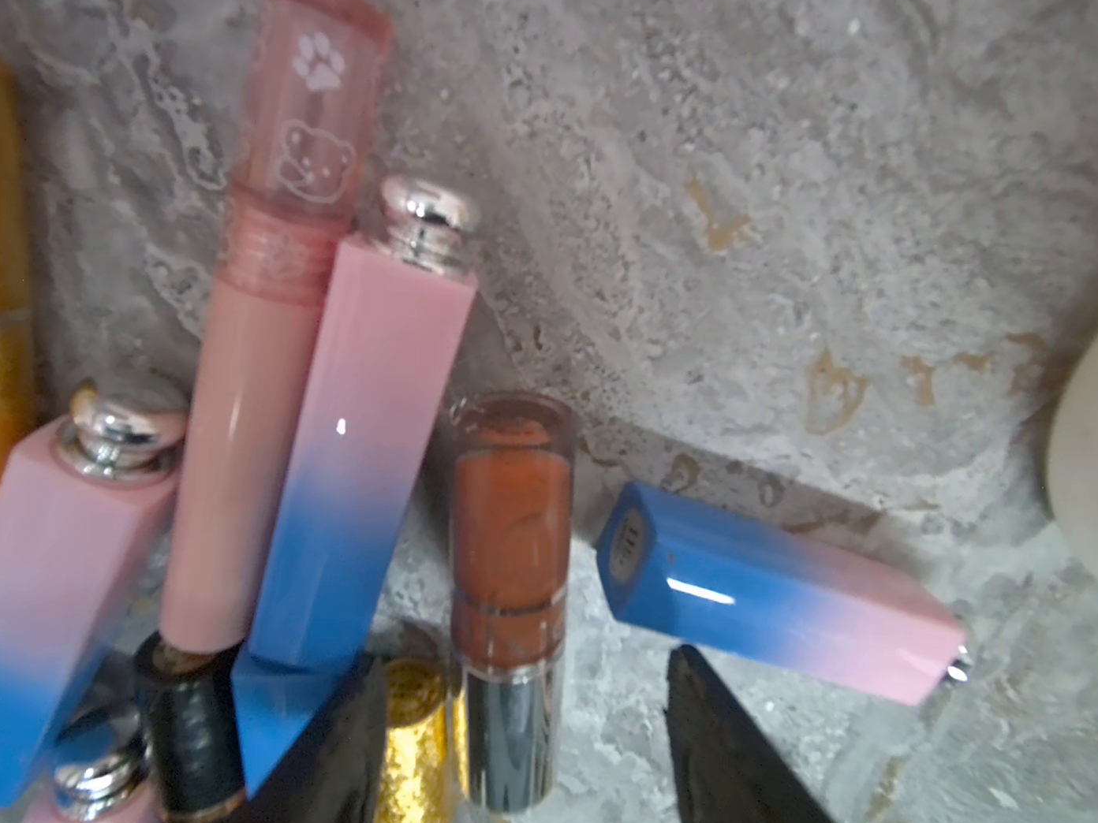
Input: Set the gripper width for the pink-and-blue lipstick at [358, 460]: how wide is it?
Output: 1.9 centimetres
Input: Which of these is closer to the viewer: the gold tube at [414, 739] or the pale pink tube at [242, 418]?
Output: the pale pink tube
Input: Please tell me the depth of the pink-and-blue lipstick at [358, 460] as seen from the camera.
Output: 8.1 centimetres
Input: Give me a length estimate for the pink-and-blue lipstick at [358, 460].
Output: 7.8 centimetres
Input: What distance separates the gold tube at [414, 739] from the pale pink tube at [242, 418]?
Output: 6.8 centimetres
